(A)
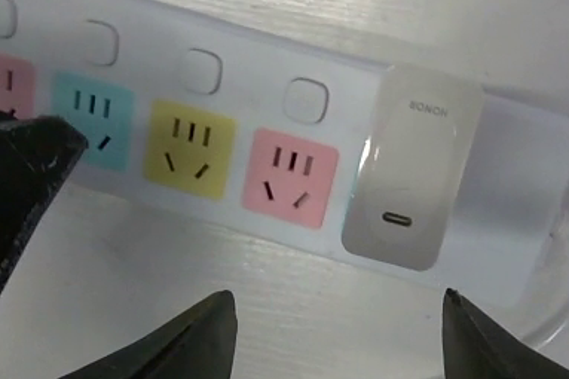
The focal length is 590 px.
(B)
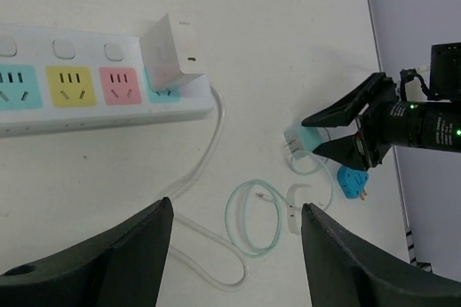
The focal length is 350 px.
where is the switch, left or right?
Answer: Left
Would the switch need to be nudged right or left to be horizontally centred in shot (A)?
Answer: Left
